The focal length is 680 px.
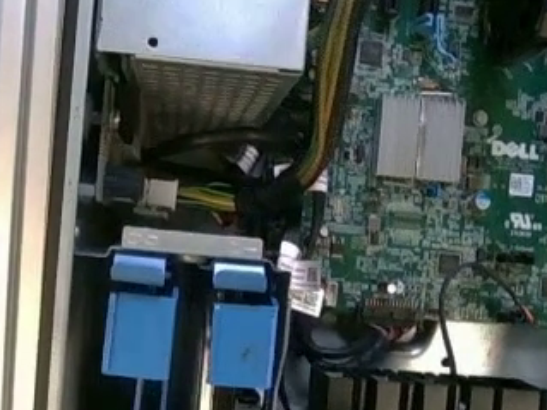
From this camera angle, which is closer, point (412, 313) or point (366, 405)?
point (366, 405)

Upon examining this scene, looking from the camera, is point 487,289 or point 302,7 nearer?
point 302,7

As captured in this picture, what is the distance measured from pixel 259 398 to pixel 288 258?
0.088 meters

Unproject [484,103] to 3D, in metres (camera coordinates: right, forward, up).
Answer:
(0.111, 0.376, 0.053)

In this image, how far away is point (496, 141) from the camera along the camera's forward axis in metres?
0.377

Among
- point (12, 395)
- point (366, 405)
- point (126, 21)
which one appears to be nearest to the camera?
point (126, 21)

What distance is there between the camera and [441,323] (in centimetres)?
34.3

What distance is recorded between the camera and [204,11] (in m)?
0.206

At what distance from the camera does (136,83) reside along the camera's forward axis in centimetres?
23.7

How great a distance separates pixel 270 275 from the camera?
21.7 centimetres

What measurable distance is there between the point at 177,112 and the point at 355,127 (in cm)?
12.1

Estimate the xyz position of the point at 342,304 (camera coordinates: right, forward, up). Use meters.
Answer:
(0.036, 0.360, -0.053)

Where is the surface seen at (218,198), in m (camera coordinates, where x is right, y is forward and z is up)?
(-0.023, 0.281, 0.003)

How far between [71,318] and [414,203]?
222 millimetres

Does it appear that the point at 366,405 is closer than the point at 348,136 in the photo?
Yes

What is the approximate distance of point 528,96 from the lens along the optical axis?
14.98 inches

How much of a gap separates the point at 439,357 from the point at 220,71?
9.24 inches

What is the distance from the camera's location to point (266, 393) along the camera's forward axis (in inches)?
8.76

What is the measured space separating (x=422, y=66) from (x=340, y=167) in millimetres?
69

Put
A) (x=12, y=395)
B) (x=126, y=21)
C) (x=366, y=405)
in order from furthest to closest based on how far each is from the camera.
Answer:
(x=12, y=395) → (x=366, y=405) → (x=126, y=21)

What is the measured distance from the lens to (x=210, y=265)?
22.5 centimetres

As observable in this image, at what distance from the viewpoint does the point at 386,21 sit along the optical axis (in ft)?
1.217

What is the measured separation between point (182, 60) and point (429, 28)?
0.194 metres
